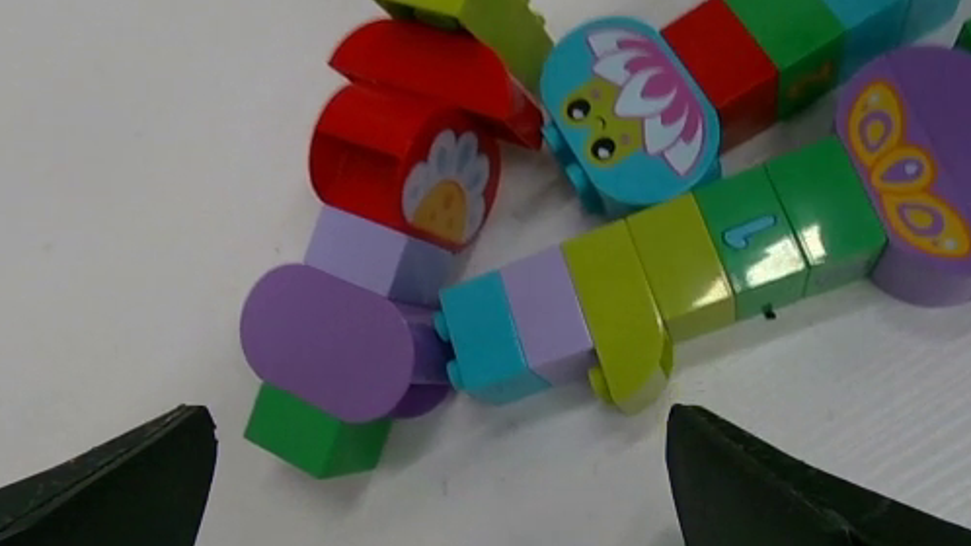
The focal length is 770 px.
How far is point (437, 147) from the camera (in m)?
0.21
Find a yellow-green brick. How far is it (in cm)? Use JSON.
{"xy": [673, 240], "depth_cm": 20.4}
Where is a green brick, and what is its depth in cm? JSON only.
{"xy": [776, 4], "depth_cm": 20.9}
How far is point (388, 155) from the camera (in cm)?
20.9
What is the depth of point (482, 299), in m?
0.22
